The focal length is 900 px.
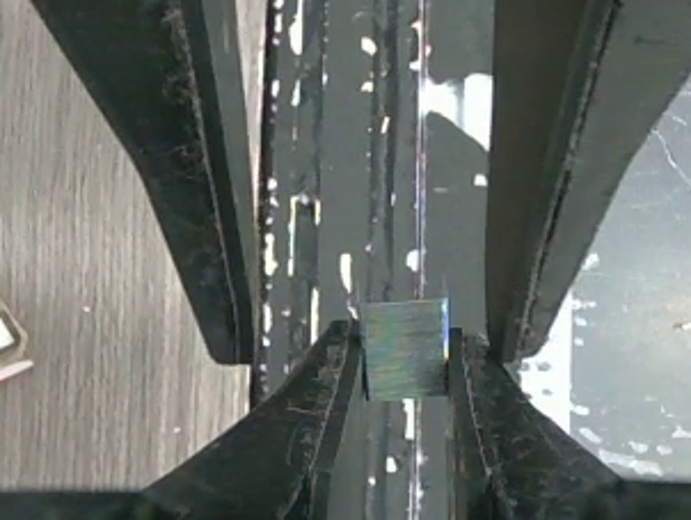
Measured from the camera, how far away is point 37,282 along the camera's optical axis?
0.315 m

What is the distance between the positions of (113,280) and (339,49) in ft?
0.399

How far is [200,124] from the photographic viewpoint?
0.303 feet

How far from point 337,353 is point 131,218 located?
0.698ft

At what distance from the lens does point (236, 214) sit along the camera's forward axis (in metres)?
0.104

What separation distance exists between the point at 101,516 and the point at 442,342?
0.322ft

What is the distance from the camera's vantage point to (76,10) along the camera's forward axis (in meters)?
0.080

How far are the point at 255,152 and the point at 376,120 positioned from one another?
0.164 feet

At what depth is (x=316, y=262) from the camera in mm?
341

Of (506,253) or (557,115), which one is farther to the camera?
(506,253)

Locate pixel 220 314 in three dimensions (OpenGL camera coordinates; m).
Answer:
(-0.016, -0.007, -0.116)

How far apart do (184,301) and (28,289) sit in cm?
5.2

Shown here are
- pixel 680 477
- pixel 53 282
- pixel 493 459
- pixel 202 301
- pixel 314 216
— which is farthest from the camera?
pixel 680 477

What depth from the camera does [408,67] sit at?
0.354m

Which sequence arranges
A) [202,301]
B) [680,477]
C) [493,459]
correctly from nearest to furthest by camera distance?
[493,459]
[202,301]
[680,477]

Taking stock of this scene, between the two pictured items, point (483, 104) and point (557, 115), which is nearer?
point (557, 115)

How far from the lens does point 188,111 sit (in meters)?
0.091

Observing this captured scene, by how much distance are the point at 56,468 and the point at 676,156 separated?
27.8 cm

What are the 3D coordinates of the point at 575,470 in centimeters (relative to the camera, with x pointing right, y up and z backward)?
(2.2, -2.0, -8.5)

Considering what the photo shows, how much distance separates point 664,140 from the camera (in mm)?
383

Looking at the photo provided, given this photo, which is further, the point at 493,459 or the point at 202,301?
the point at 202,301

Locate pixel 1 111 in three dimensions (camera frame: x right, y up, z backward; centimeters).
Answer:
(-11.7, 5.1, -31.5)

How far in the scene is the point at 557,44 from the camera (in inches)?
3.66
